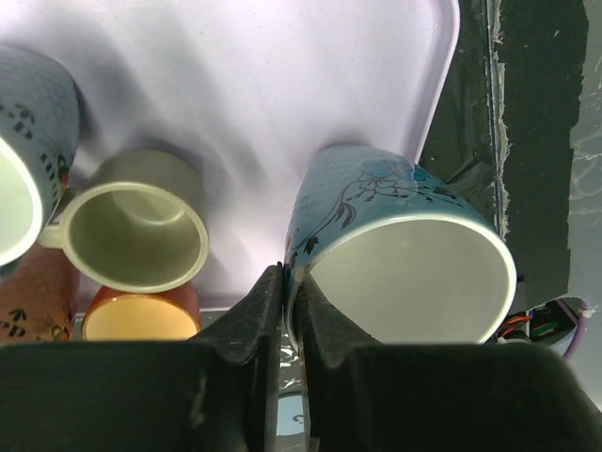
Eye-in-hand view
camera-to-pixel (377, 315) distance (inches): 6.9
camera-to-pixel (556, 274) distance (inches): 13.0
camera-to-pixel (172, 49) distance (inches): 6.9
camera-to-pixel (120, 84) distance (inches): 7.1
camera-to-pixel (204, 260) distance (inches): 7.4
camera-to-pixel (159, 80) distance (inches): 7.2
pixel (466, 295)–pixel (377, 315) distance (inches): 1.7
